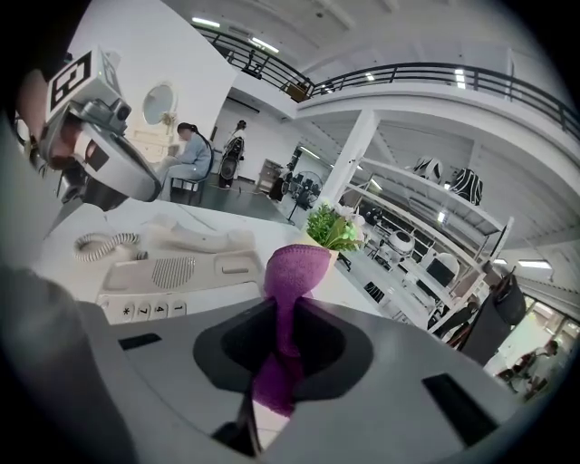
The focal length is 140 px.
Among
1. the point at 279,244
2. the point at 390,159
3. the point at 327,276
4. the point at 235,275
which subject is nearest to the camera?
the point at 235,275

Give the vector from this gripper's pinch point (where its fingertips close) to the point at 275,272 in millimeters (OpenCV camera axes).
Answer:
(-4, -19, -1)

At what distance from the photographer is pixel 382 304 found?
1728 millimetres

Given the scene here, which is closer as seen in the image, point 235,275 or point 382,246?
point 235,275

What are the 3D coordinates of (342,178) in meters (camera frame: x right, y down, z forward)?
(0.777, -0.758, 1.855)

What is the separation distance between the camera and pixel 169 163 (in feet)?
4.092

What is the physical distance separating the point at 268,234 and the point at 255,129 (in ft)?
15.311

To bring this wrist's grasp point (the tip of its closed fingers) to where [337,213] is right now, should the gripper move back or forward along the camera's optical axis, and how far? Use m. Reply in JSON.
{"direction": "forward", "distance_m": 0.194}

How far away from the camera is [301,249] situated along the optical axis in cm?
11.0

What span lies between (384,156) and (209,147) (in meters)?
3.719

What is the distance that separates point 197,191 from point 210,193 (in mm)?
931

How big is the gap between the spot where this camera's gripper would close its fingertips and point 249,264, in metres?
0.083

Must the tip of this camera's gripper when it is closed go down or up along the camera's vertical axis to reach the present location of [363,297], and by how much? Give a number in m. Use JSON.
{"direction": "down", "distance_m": 0.135}

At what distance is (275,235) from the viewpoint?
442 mm

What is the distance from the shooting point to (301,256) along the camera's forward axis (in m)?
0.108

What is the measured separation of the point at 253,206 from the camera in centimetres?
309.9

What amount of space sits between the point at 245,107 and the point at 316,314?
16.472ft

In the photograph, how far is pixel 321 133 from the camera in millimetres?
3649

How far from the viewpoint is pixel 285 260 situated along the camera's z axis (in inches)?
4.23

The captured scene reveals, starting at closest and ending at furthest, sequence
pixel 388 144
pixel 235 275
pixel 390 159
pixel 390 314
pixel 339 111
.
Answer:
1. pixel 235 275
2. pixel 390 314
3. pixel 339 111
4. pixel 388 144
5. pixel 390 159

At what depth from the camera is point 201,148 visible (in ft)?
4.305

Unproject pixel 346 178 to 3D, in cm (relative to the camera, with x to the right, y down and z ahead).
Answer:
(86.2, -77.5, 188.4)

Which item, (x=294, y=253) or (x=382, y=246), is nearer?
(x=294, y=253)

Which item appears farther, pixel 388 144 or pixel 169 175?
pixel 388 144

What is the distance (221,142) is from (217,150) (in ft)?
1.041

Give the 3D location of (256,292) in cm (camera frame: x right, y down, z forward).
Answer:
(-3.6, 6.8, 13.8)

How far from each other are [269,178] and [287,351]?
5.143 meters
